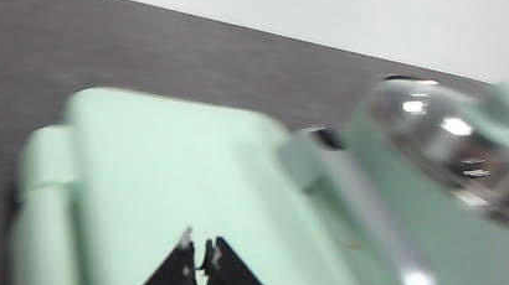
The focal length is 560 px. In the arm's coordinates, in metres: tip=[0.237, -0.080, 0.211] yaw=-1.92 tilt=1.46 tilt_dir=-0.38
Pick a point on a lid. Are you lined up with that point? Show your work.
Lid: pixel (474, 145)
Going straight down, the gripper lands: below the picture
Error right in the picture ≈ 0.193 m
Error up in the picture ≈ 0.218 m
Picture right, in the arm's axes = (cos(yaw), sin(yaw)) = (cos(-1.92), sin(-1.92)) = (-0.342, -0.940)
Picture up, in the arm's axes = (-sin(yaw), cos(yaw)) = (0.940, -0.342)
Move = error right × picture right + error up × picture up = 0.193 × (-0.342, -0.940) + 0.218 × (0.940, -0.342) = (0.139, -0.256) m
New position = tip + move = (0.237, -0.080) + (0.139, -0.256) = (0.376, -0.336) m
Length of the move = √(0.139² + (-0.256)²) = 0.291 m
Lined up (within 0.02 m)? 0.291 ≥ 0.02, so no
